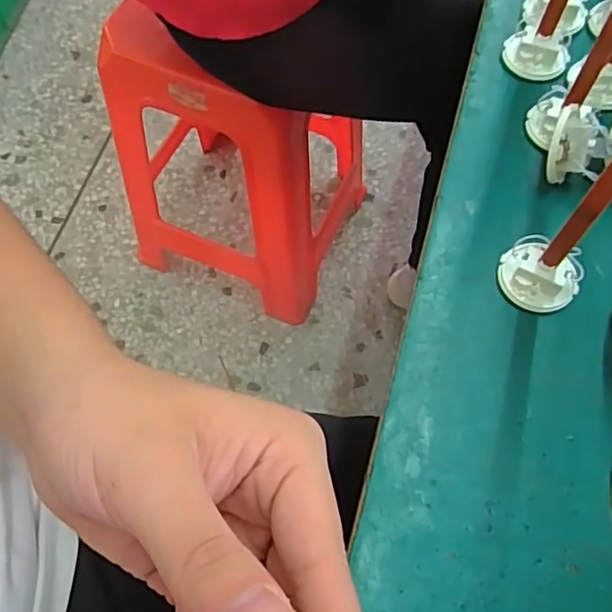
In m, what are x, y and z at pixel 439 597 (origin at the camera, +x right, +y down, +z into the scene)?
(0.055, 0.121, 0.226)

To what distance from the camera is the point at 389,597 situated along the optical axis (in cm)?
22.7

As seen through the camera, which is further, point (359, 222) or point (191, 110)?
point (359, 222)

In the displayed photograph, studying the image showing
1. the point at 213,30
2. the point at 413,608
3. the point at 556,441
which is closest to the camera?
the point at 413,608

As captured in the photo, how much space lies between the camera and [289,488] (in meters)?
0.16

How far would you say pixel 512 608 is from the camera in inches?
8.86

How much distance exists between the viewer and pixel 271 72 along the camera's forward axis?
64.3 centimetres

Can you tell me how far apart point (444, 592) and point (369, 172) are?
1166 millimetres

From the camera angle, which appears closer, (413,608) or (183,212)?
(413,608)

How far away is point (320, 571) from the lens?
14.4 cm

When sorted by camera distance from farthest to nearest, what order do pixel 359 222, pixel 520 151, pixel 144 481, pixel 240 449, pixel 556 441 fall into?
pixel 359 222
pixel 520 151
pixel 556 441
pixel 240 449
pixel 144 481

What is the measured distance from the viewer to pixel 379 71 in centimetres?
62.7

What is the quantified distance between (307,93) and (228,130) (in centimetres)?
18.6

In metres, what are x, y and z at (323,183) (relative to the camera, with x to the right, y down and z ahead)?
(0.038, -0.269, 1.316)

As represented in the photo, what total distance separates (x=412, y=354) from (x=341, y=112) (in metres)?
0.49

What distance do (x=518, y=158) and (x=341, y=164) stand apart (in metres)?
0.82

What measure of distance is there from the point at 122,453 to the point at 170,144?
1.09m

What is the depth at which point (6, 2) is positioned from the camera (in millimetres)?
1474

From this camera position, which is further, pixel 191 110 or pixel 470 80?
pixel 191 110

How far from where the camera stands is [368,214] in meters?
1.26

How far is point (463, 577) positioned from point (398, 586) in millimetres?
28

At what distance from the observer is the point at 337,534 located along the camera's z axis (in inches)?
5.87

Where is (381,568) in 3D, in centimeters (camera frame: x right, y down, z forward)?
(3.2, 11.1, 23.3)
